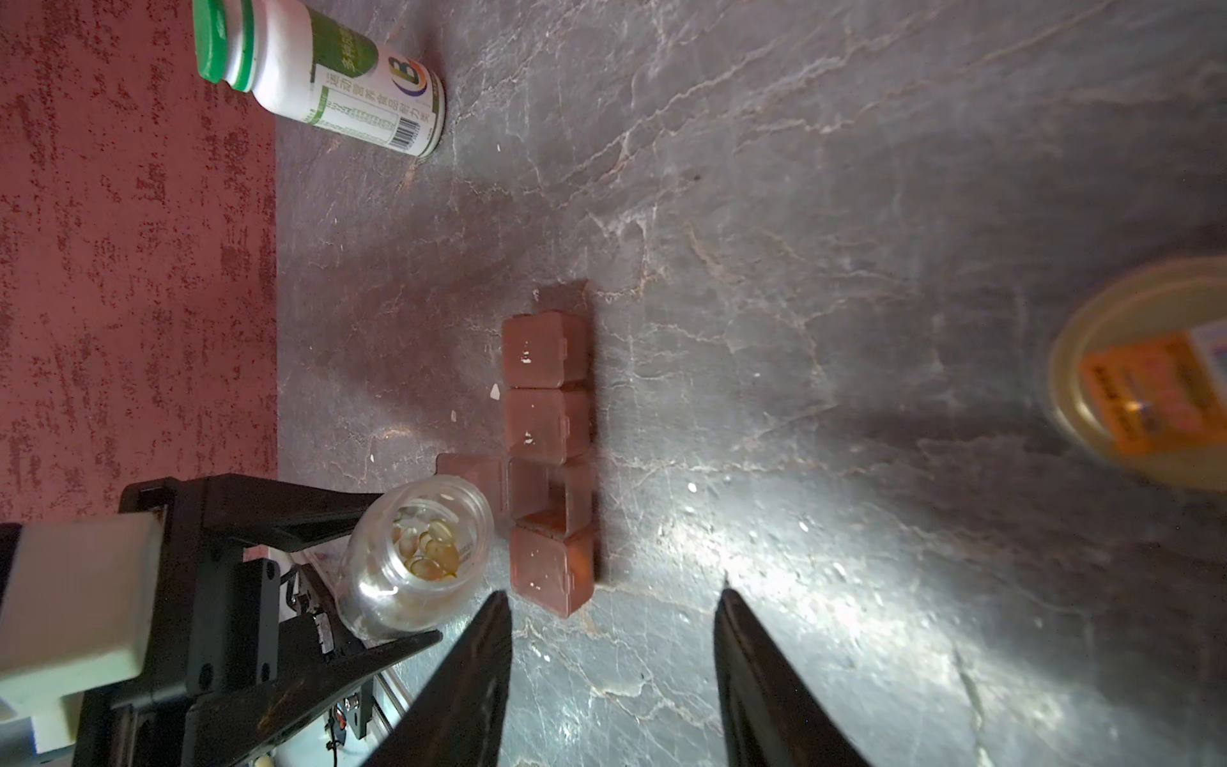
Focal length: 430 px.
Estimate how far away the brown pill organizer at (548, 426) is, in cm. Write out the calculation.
True size ≈ 11.3 cm
Edges: (510, 318), (519, 594)
Size in pixels = √((519 − 510)² + (594 − 318)²) = 276 px
Depth = focal length × true size ÷ size in pixels = 430 × 11.3 ÷ 276 = 17.6 cm
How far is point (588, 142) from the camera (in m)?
0.184
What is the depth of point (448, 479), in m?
0.164
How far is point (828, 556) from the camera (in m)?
0.126
